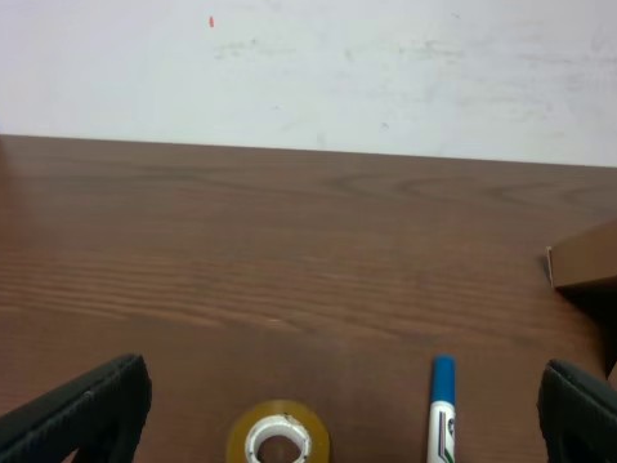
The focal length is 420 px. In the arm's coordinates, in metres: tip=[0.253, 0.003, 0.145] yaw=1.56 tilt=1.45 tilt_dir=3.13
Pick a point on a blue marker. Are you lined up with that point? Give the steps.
Blue marker: at (441, 410)
Where the gripper would land if it went straight down: below the image
Error right in the image ≈ 0.064 m
Error up in the image ≈ 0.089 m
Image right, in the arm's axes = (cos(yaw), sin(yaw)) = (cos(1.56), sin(1.56)) = (0.011, 1.000)
Image up, in the arm's axes = (-sin(yaw), cos(yaw)) = (-1.000, 0.011)
Move = error right * image right + error up * image up = 0.064 * (0.011, 1.000) + 0.089 * (-1.000, 0.011) = (-0.088, 0.065) m
Target = tip + move = (0.253, 0.003) + (-0.088, 0.065) = (0.165, 0.068) m
Length of the move = sqrt((-0.088)^2 + 0.065^2) = 0.109 m
Lined up (within 0.02 m)? 0.109 >= 0.02, so no
